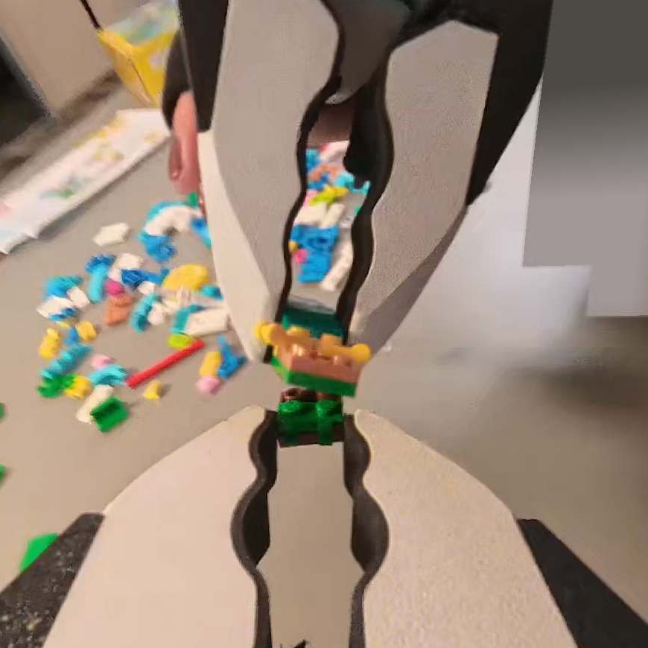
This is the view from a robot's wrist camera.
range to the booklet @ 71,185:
60.1 cm.
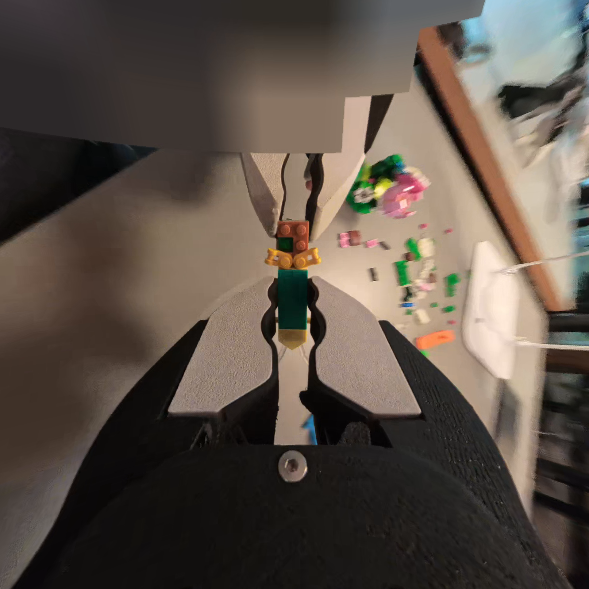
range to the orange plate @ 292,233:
13.4 cm.
